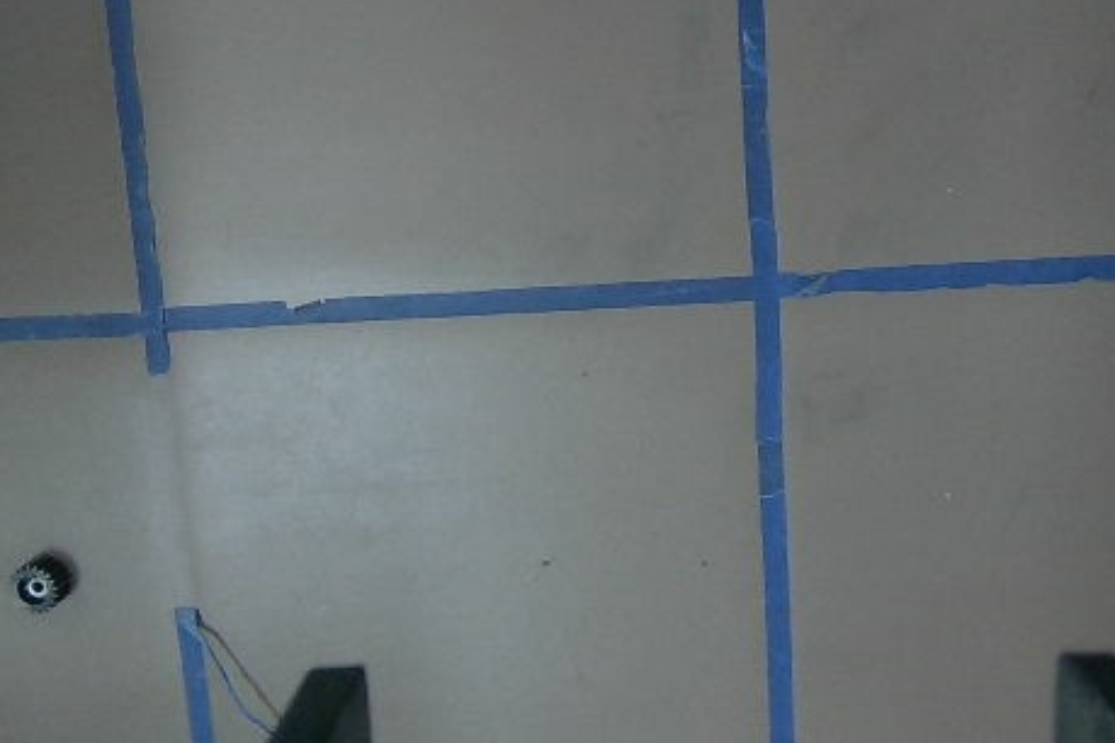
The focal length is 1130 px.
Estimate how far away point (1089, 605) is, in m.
0.46
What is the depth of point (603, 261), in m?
0.44
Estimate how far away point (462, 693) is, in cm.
47.6
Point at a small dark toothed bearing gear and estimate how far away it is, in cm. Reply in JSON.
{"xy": [47, 576], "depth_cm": 47.3}
